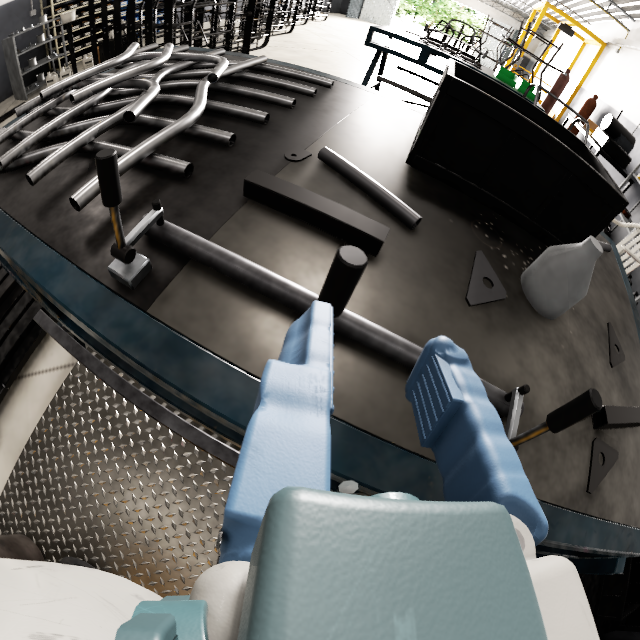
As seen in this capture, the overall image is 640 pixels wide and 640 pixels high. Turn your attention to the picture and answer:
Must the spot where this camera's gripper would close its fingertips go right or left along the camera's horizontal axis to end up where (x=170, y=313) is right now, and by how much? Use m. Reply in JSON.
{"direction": "left", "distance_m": 0.156}

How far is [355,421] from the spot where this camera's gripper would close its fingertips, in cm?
16.6

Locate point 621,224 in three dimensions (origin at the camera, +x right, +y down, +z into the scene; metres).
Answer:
(2.645, -0.838, 1.788)

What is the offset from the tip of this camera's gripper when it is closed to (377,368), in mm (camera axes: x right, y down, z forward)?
(56, 43, 169)

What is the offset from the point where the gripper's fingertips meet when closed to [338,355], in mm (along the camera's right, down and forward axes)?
(16, 29, 167)

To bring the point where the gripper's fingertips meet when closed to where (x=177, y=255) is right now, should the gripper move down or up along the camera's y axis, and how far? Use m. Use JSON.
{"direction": "up", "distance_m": 0.081}

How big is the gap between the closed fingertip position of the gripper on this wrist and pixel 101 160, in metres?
0.227

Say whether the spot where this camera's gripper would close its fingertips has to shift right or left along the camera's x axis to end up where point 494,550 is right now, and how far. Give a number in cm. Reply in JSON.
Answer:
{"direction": "right", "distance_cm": 1.7}

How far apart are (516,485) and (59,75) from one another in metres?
5.700

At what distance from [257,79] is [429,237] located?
23.56 inches

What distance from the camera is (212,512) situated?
95.6cm

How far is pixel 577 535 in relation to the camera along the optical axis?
252mm

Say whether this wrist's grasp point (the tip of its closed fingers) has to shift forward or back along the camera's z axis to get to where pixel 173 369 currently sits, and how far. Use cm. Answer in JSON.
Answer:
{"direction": "forward", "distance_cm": 12.3}

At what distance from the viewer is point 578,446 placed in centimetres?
32.0

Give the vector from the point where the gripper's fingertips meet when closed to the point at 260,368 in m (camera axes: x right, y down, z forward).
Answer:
(-0.059, 0.039, 0.143)

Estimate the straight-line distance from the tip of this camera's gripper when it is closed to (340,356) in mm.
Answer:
171

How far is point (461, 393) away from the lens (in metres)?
0.110

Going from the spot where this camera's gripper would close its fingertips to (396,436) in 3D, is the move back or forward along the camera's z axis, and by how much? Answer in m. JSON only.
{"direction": "forward", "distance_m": 0.137}

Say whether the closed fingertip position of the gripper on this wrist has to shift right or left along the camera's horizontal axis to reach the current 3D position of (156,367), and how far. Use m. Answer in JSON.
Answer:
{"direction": "left", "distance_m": 0.158}

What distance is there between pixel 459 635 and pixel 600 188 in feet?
2.231
